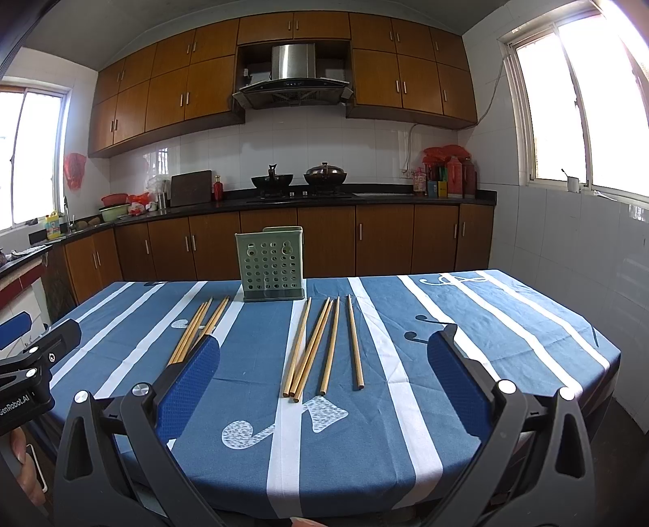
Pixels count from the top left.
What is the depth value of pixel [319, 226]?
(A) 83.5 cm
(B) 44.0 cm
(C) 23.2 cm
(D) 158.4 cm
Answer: D
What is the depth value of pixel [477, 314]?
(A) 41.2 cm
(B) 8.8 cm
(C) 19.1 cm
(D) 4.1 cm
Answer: A
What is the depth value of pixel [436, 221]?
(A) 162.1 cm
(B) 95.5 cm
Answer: A
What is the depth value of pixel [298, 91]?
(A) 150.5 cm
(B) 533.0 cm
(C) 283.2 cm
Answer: A
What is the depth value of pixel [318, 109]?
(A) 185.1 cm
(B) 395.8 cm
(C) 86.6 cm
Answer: A
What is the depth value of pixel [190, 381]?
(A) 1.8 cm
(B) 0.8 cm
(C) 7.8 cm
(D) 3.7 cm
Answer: C
